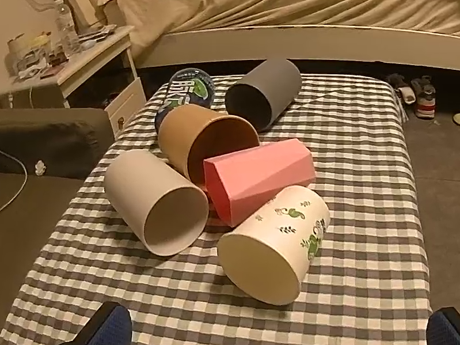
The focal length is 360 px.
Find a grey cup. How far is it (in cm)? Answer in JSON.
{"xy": [263, 93], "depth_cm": 40.9}
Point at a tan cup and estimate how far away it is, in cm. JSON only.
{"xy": [203, 145], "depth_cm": 34.7}
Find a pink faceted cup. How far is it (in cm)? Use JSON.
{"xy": [258, 182], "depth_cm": 30.7}
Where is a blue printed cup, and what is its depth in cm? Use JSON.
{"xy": [185, 90], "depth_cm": 42.2}
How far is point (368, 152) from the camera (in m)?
0.407
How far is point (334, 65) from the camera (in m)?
1.376
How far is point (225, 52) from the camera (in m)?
1.276
